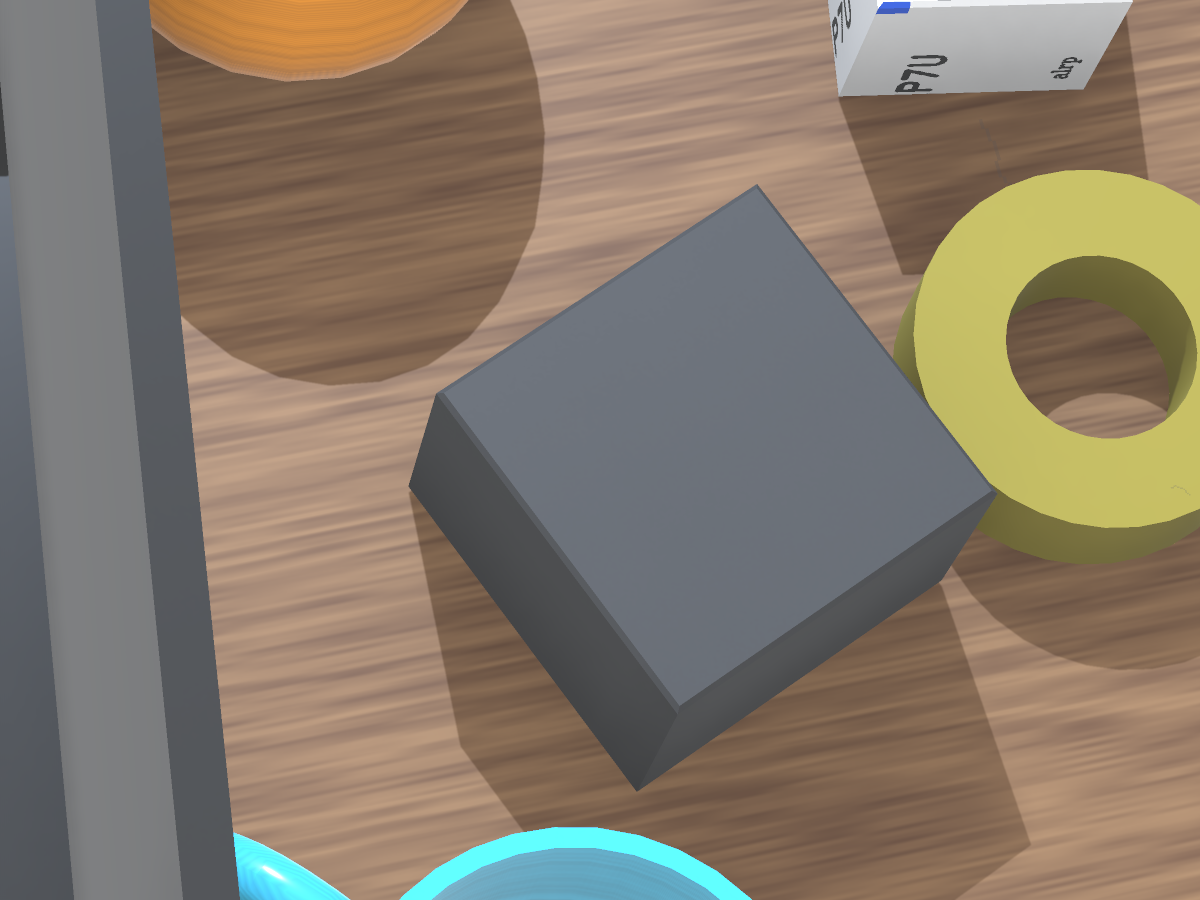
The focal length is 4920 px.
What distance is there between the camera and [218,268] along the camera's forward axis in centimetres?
80.8

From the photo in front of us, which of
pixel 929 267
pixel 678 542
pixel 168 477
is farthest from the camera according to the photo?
pixel 929 267

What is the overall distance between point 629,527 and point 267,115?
111 mm

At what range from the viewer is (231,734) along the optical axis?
0.782 m

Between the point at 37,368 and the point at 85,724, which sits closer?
the point at 85,724

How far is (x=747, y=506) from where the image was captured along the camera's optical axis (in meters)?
0.758

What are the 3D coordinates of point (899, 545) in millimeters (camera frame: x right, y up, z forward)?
(46, -15, 759)

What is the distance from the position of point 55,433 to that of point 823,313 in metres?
0.125

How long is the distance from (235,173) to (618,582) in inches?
4.38

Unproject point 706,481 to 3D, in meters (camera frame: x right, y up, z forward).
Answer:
(0.016, -0.005, 0.758)

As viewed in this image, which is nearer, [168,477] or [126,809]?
[168,477]

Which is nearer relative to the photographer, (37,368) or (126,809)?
(126,809)

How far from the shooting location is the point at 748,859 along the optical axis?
787mm

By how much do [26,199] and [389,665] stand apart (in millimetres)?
97

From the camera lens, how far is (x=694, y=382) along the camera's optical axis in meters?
0.763

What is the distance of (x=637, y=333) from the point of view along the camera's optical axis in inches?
30.11

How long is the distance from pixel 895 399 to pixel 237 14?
0.120 m

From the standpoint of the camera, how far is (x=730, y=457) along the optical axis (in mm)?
760

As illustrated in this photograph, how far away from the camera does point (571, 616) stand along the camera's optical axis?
0.763 meters

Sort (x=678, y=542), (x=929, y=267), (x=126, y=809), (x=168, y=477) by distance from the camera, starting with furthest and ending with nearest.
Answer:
(x=929, y=267)
(x=678, y=542)
(x=126, y=809)
(x=168, y=477)

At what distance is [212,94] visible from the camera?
32.21 inches

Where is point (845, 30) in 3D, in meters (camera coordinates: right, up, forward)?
(0.041, 0.070, 0.825)

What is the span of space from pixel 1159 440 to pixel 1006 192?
0.049 m
